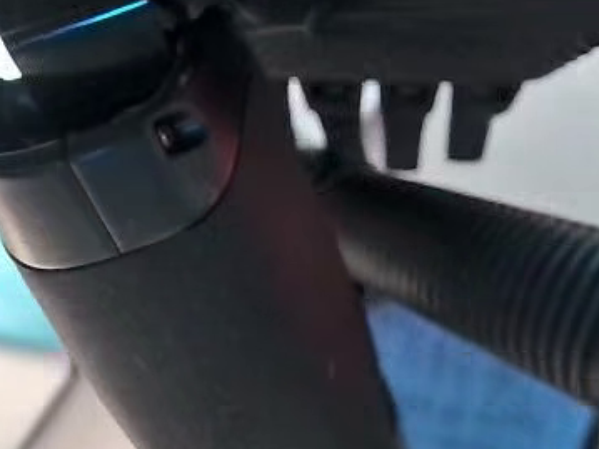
In this image, pixel (422, 194) is behind pixel (397, 72) by roughly 1.5 inches.
The range from the camera to pixel (179, 441) is 2.7 inches.
The vector from pixel (397, 72) to pixel (357, 311) has a length of 1.4 inches.
The image puts pixel (471, 336) at a depth of 3.6 inches.
distance from pixel (179, 441) to pixel (422, 194) is roughly 2.6 inches
